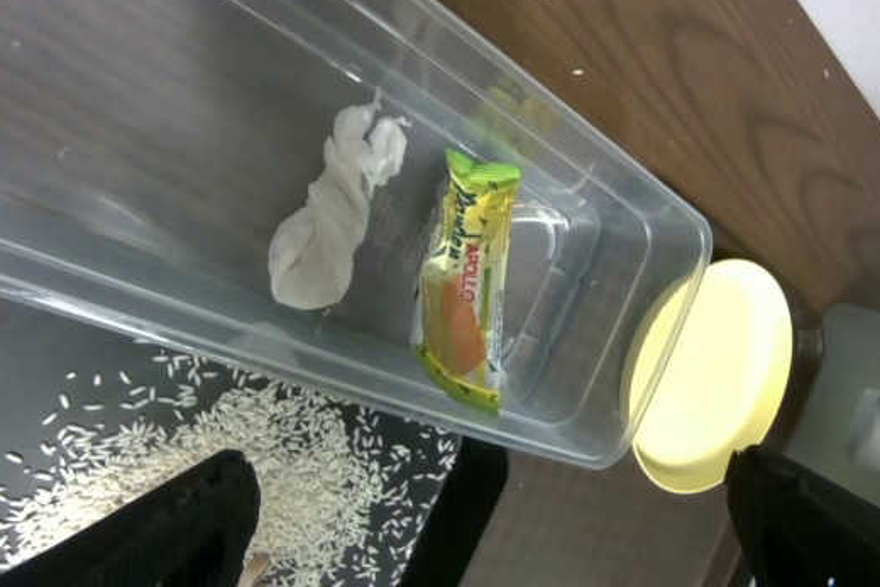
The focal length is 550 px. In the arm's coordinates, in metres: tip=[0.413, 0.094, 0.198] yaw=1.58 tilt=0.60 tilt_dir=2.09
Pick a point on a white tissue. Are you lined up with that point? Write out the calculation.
White tissue: pixel (317, 241)
Where the gripper would land if it went straight down: (284, 299)
Error right in the image ~ 0.016 m
Error up in the image ~ 0.026 m
Image right, in the arm's axes = (cos(yaw), sin(yaw)) = (cos(1.58), sin(1.58)) = (-0.009, 1.000)
Image up, in the arm's axes = (-sin(yaw), cos(yaw)) = (-1.000, -0.009)
Move = error right * image right + error up * image up = 0.016 * (-0.009, 1.000) + 0.026 * (-1.000, -0.009) = (-0.026, 0.016) m
Target = tip + move = (0.413, 0.094) + (-0.026, 0.016) = (0.387, 0.110) m
Length of the move = sqrt((-0.026)**2 + 0.016**2) = 0.031 m
Lined up (within 0.02 m)? 0.031 >= 0.02, so no
